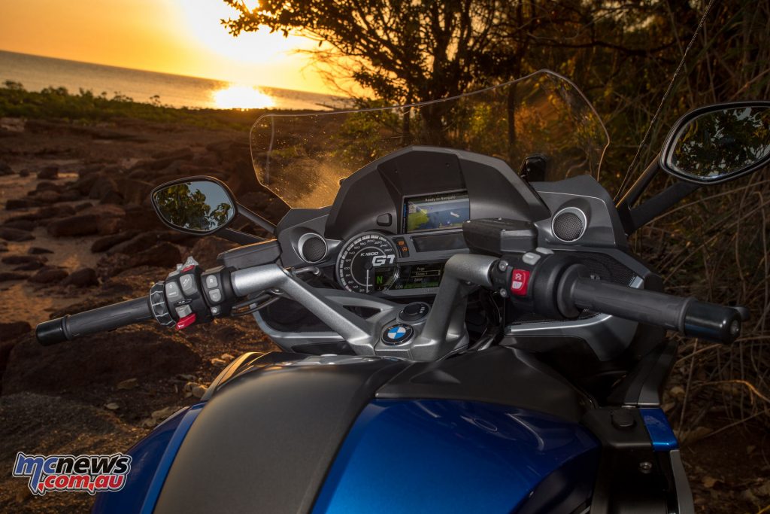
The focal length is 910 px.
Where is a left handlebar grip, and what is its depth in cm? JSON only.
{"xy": [93, 320], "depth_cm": 105.9}
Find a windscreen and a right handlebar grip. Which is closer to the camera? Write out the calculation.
Windscreen: pixel (438, 123), depth ≈ 132.3 cm
Right handlebar grip: pixel (659, 309), depth ≈ 83.7 cm
Depths: 83.7 < 132.3
Closer to the camera: right handlebar grip
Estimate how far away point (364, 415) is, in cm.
87.4
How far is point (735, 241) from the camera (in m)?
1.930
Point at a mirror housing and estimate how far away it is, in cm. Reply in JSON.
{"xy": [195, 205], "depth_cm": 125.8}
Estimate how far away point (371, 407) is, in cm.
88.2
